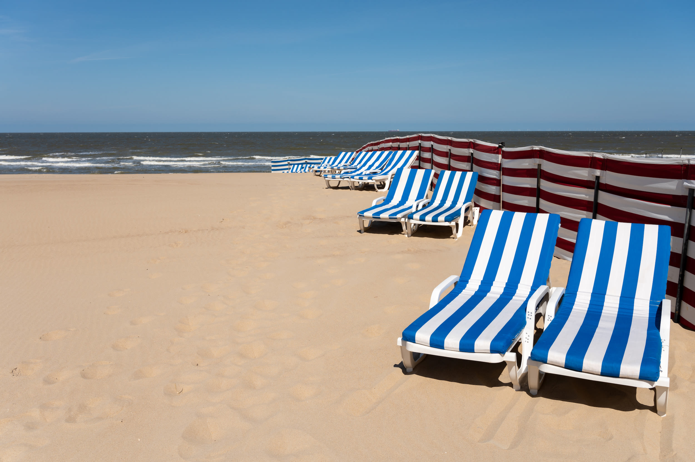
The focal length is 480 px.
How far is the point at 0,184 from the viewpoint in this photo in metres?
14.2

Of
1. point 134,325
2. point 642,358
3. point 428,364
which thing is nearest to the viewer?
point 642,358

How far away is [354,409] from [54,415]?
1.68 meters

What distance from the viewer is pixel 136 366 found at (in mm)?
3203

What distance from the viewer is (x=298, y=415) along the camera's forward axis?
8.59 ft

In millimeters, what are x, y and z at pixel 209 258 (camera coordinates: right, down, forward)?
(-1657, 330, 5711)

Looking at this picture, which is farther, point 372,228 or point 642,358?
point 372,228

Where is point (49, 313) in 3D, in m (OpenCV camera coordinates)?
(-2.60, 0.72, 4.15)

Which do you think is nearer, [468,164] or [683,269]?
[683,269]

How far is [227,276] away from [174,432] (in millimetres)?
2598

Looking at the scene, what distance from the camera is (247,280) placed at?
4867mm

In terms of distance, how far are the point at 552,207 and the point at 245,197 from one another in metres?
6.83

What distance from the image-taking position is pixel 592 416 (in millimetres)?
2533

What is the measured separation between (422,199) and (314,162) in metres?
12.2

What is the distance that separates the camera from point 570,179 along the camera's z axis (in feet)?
17.2

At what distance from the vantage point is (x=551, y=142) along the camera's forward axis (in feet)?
187

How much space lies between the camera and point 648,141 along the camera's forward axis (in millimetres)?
53062

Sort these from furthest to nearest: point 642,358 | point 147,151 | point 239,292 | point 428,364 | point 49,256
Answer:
point 147,151 > point 49,256 > point 239,292 > point 428,364 > point 642,358

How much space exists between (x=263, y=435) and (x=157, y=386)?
0.90 meters

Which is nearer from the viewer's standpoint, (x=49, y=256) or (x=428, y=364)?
(x=428, y=364)

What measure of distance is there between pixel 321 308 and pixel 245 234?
313 centimetres

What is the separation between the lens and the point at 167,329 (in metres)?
3.76

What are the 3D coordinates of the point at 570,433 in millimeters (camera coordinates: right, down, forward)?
(1129, 1026, 2404)
